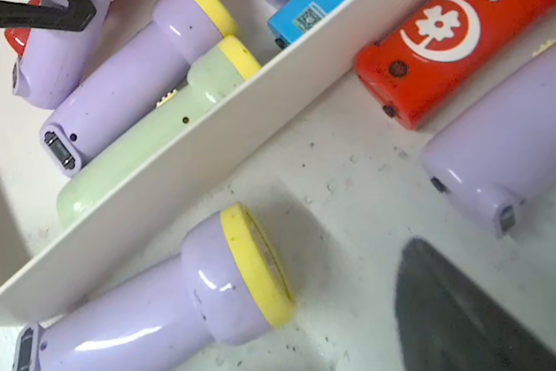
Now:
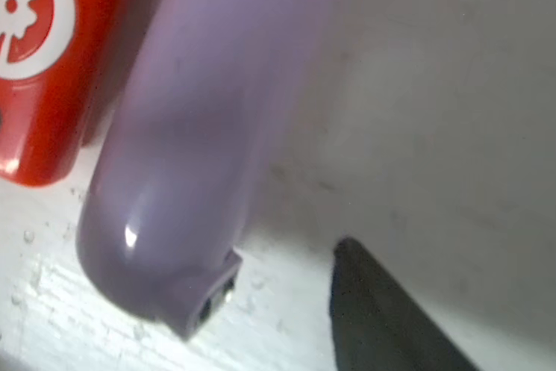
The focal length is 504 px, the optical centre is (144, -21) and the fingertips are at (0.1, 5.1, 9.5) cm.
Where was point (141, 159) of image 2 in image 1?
[501, 124]
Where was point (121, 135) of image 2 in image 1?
[486, 110]
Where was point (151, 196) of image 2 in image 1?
[497, 142]
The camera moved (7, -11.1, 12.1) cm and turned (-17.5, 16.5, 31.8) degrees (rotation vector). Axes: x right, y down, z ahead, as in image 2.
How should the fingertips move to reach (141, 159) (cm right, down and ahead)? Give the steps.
Match in image 1: (501, 124)
Lens distortion: small
Corrected for the turn = (501, 124) rotated by (17.5, -16.5, -31.8) degrees = (304, -181)
Parallax in y = -181 - 159 = -340 px
Pixels from centre = -181 - (-21) = -160 px
Depth = (focal length * move down - pixels from centre * move ahead) / parallax = (504 * (-11.1) - (-160) * 12.1) / (-340) = (-5594.4 - (-1936)) / (-340) = -3658.4 / (-340) = 10.8 cm
Right of the camera: about -0.1 cm
Down from the camera: about 3.6 cm
From the fingertips = (right, down, depth) - fingertips = (-0.1, 3.6, 10.8) - (0.1, 5.1, 9.5) = (-0.2, -1.5, 1.3) cm
Would closing now pinch that exact spot? no
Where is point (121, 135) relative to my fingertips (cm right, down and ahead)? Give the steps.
Match in image 1: (486, 110)
Lens distortion: small
Corrected for the turn = (486, 110) rotated by (17.5, -16.5, -31.8) degrees = (289, -186)
Parallax in y = -186 - 135 = -321 px
Pixels from centre = -186 - (-21) = -165 px
Depth = (focal length * move down - pixels from centre * move ahead) / parallax = (504 * (-11.1) - (-165) * 12.1) / (-321) = (-5594.4 - (-1996.5)) / (-321) = -3597.9 / (-321) = 11.2 cm
Right of the camera: about -0.5 cm
Down from the camera: about 3.2 cm
From the fingertips = (right, down, depth) - fingertips = (-0.5, 3.2, 11.2) - (0.1, 5.1, 9.5) = (-0.6, -1.9, 1.7) cm
Would closing now pinch that exact spot? no
